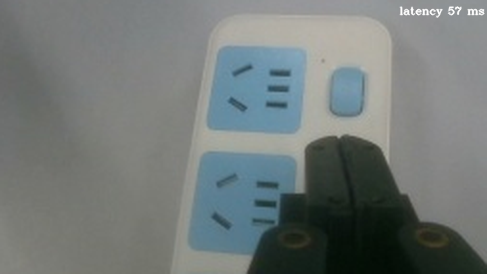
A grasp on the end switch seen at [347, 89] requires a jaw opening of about 1.1 centimeters.
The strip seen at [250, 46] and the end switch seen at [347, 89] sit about 4.1 centimeters from each other.
